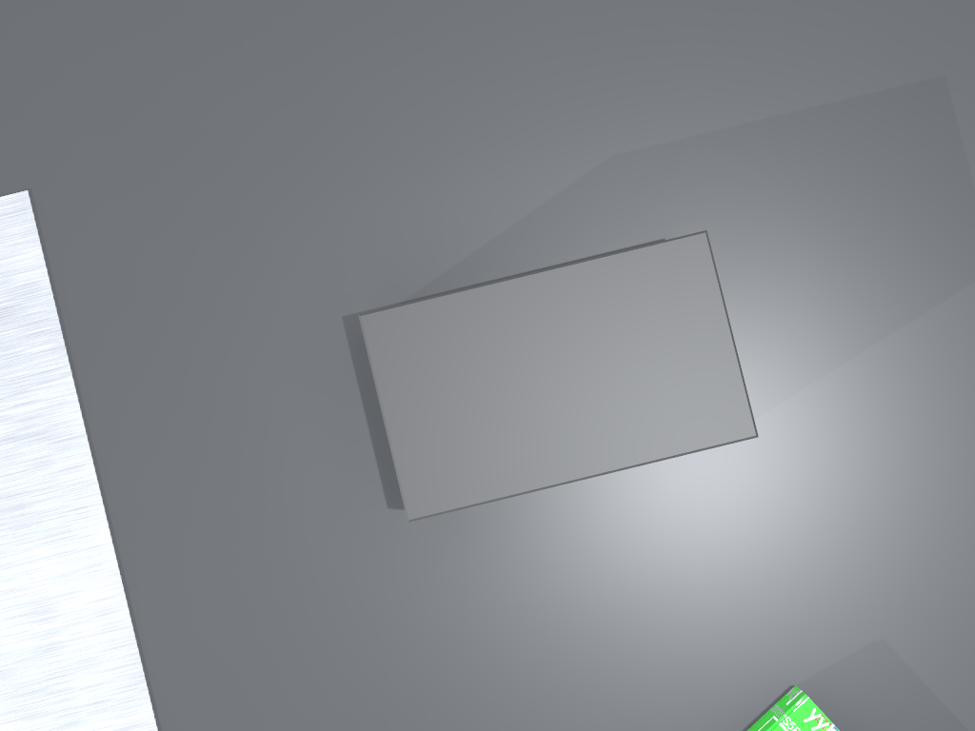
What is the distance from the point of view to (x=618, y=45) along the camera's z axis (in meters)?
0.442

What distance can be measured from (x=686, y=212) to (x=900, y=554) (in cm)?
14.7

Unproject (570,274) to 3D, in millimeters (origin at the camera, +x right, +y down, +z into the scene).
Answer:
(28, -30, 394)

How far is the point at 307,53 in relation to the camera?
44.2 cm

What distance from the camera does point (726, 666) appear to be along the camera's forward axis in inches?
17.10

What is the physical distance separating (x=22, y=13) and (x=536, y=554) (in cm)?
27.5

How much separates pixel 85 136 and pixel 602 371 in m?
0.211

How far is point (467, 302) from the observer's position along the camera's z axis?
39.4 cm

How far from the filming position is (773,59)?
17.40 inches

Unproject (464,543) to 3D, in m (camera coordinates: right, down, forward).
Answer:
(-0.009, 0.065, 0.436)

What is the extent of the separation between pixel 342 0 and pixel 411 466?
0.178m

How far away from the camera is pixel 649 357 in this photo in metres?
0.394

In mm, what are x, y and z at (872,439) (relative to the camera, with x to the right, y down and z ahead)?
(141, 27, 437)

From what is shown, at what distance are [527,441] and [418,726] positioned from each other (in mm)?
120

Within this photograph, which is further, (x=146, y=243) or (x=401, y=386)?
(x=146, y=243)

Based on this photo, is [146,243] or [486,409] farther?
[146,243]

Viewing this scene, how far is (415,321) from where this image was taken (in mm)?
394

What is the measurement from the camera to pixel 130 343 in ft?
1.438

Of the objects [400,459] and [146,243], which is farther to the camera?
[146,243]

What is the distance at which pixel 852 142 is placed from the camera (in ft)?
1.446

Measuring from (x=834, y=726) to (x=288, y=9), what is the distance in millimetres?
325
